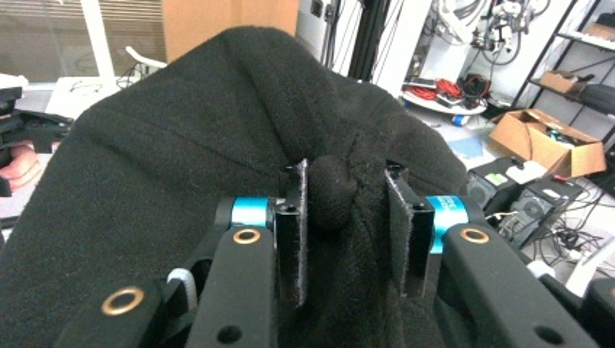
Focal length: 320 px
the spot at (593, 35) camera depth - 231 centimeters
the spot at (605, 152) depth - 228 centimeters
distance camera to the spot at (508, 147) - 236 centimeters
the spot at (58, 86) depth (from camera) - 210 centimeters
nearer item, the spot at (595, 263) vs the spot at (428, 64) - the spot at (595, 263)
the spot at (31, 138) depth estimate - 39 centimeters
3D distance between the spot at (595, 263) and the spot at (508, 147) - 113 centimeters
